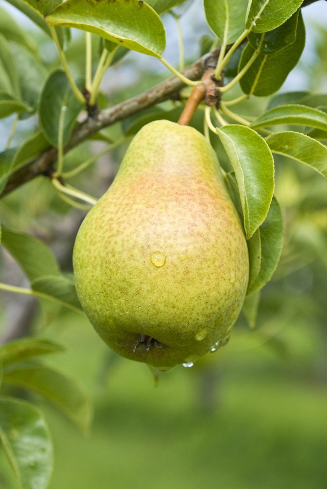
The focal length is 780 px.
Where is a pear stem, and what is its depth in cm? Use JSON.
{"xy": [192, 104], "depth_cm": 33.3}
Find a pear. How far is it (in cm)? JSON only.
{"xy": [163, 251], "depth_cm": 28.9}
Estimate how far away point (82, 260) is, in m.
0.310
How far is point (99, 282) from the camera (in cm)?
30.0
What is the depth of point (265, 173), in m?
0.298
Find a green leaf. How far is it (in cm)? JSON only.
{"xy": [250, 172], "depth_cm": 30.2}
